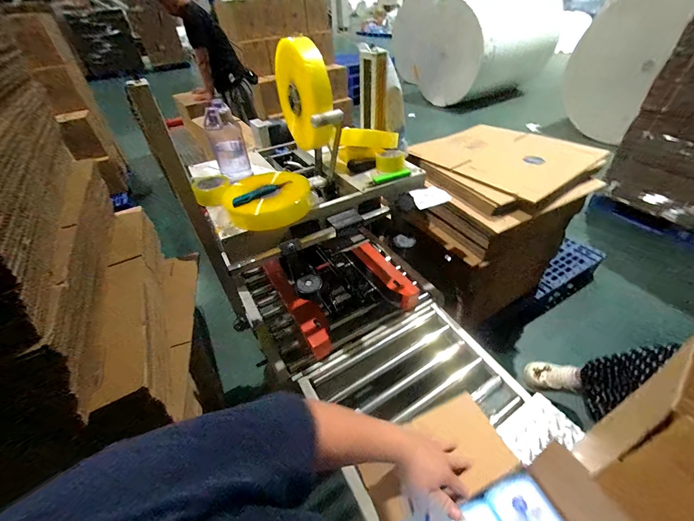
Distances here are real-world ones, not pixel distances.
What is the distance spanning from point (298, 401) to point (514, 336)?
1.468 metres

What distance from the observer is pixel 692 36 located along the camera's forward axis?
5.143ft

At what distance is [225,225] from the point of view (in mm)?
784

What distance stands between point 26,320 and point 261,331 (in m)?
0.840

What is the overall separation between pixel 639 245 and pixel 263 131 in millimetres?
2552

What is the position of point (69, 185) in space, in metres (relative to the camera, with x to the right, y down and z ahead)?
(-0.511, -0.139, 0.540)

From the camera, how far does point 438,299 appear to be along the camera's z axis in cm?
120.1

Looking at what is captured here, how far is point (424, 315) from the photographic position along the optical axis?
1116mm

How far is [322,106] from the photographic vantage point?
29.66 inches

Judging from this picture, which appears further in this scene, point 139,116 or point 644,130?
point 644,130

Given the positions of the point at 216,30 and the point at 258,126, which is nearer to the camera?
the point at 258,126

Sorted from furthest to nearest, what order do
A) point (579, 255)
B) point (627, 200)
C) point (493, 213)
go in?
point (627, 200) → point (579, 255) → point (493, 213)

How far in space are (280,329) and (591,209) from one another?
7.893 ft

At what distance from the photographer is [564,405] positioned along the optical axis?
110.6cm

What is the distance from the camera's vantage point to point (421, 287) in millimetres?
1203

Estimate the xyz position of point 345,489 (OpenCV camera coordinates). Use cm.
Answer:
(-0.2, 37.7, 48.4)

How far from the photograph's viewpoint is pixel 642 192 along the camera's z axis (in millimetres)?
1985

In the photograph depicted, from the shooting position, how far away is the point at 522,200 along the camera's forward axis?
998 mm

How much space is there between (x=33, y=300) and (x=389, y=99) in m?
1.137

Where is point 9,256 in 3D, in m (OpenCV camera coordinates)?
(-0.320, -0.003, 0.278)

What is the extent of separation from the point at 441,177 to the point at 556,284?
3.238 ft

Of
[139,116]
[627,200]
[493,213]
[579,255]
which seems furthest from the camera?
[627,200]

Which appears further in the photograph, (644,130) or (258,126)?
(644,130)
